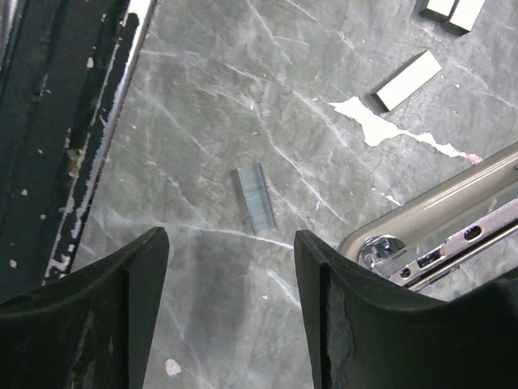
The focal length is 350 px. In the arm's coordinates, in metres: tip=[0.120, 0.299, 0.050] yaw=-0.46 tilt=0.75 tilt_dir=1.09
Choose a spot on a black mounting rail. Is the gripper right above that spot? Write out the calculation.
Black mounting rail: pixel (0, 121)
Going straight down, the gripper lands at: (233, 218)
Gap right in the picture ~ -0.121 m
Gap up in the picture ~ 0.051 m
Picture right, in the arm's axes = (cos(yaw), sin(yaw)) = (cos(-0.46), sin(-0.46)) = (0.896, -0.444)
Picture up, in the arm's axes = (-sin(yaw), cos(yaw)) = (0.444, 0.896)
Move = gap right * picture right + gap up * picture up = -0.121 * (0.896, -0.444) + 0.051 * (0.444, 0.896) = (-0.086, 0.099) m
New position = tip + move = (0.120, 0.299) + (-0.086, 0.099) = (0.034, 0.398) m
Length of the move = sqrt((-0.086)**2 + 0.099**2) = 0.131 m
Lined up (within 0.02 m)? 0.131 >= 0.02, so no
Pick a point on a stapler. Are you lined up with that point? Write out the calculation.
Stapler: pixel (453, 202)
Going straight down, the gripper lands at: (233, 218)
Gap right in the picture ~ 0.116 m
Gap up in the picture ~ 0.009 m
Picture right, in the arm's axes = (cos(yaw), sin(yaw)) = (cos(-0.46), sin(-0.46)) = (0.896, -0.444)
Picture up, in the arm's axes = (-sin(yaw), cos(yaw)) = (0.444, 0.896)
Move = gap right * picture right + gap up * picture up = 0.116 * (0.896, -0.444) + 0.009 * (0.444, 0.896) = (0.108, -0.043) m
New position = tip + move = (0.120, 0.299) + (0.108, -0.043) = (0.228, 0.256) m
Length of the move = sqrt(0.108**2 + (-0.043)**2) = 0.116 m
Lined up (within 0.02 m)? 0.116 >= 0.02, so no
